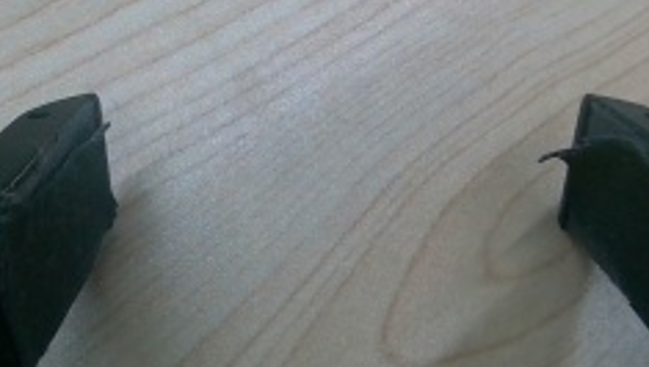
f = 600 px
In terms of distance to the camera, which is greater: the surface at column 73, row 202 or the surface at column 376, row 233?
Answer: the surface at column 376, row 233
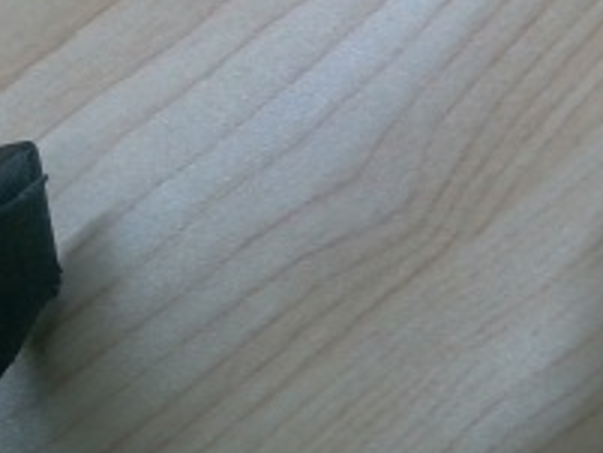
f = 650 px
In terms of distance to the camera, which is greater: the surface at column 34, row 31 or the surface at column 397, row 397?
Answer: the surface at column 34, row 31
